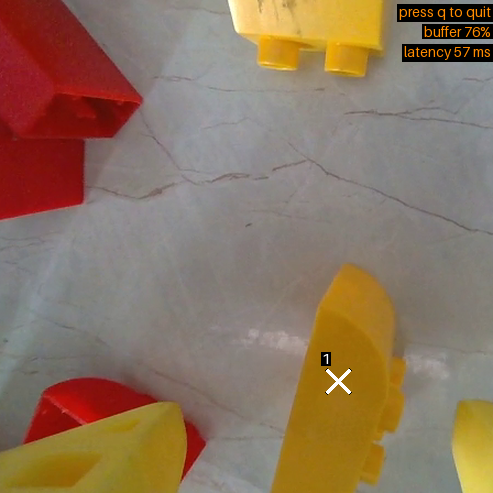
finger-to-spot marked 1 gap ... 11 mm
